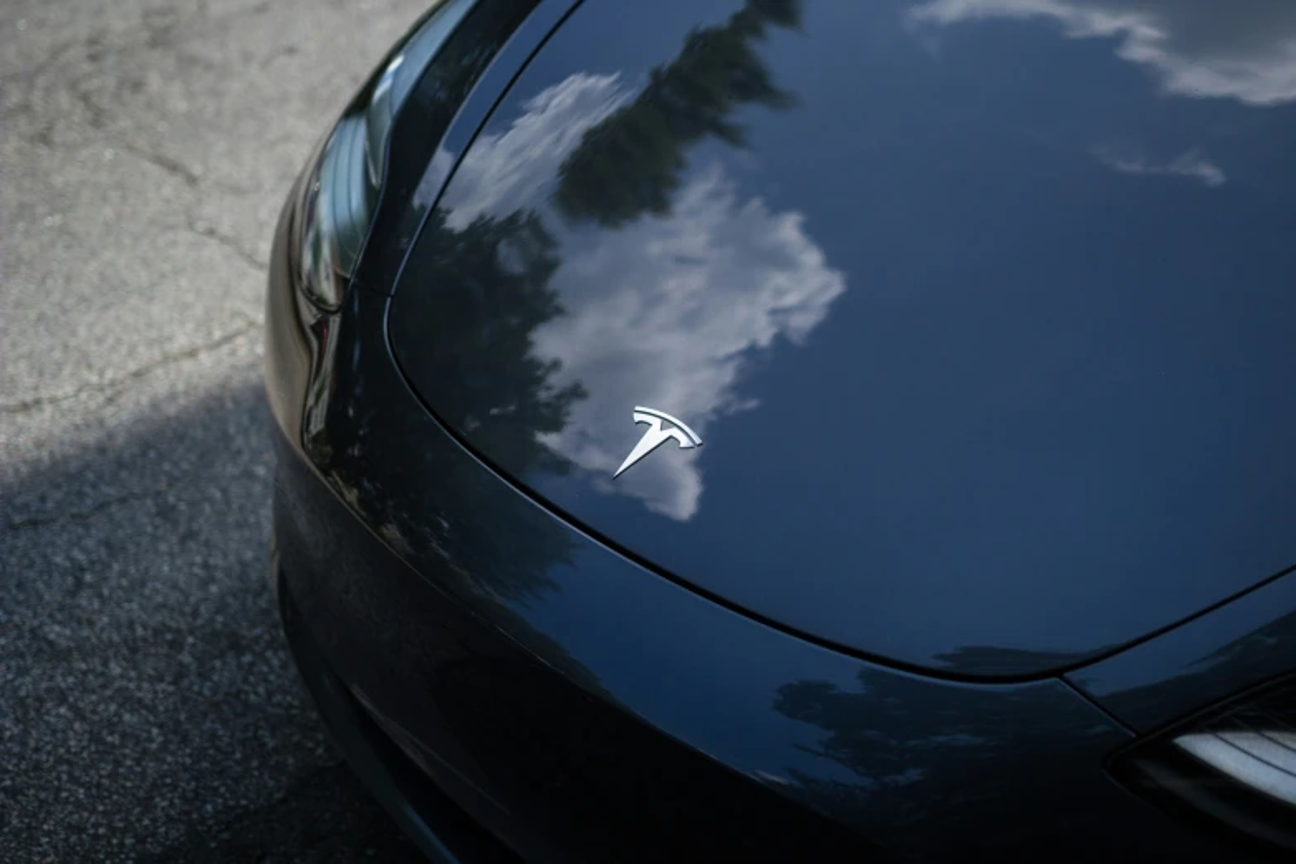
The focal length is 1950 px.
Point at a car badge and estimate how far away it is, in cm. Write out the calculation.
Location: (657, 436)
Edge pixels: (613, 475), (686, 426)
Size in the image = √((686 - 613)² + (475 - 426)²) = 88 px
Physical size ≈ 7.5 cm
Distance from the camera = focal length × physical size / size in the image = 1950 × 7.5 / 88 = 166.2 cm
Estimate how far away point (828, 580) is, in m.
1.553
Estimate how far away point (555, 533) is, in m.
1.627
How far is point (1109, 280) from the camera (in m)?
1.666
